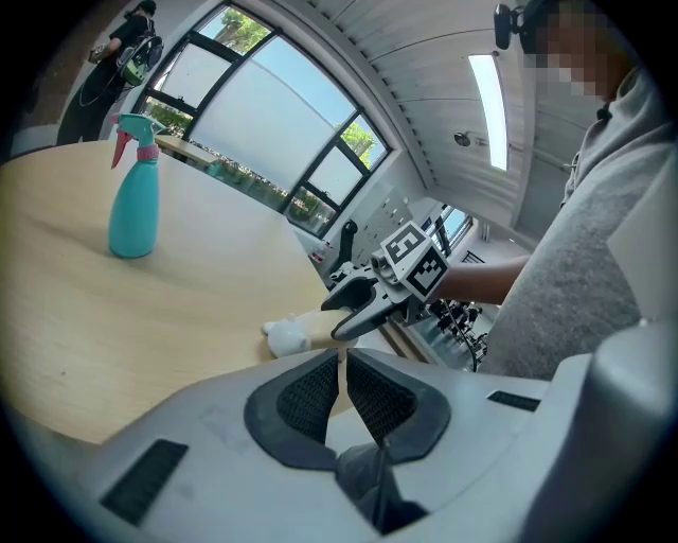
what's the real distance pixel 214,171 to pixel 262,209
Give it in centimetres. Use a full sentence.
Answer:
The distance separating pixel 214,171 and pixel 262,209 is roughly 187.0 cm.
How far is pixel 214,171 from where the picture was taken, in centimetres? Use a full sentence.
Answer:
The distance between the lens and pixel 214,171 is 161.3 cm.
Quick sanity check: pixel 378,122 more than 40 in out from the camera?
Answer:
Yes
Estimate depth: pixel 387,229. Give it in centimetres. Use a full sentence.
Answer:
The range from the camera to pixel 387,229 is 266.3 cm.
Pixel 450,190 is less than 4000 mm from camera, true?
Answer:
Yes
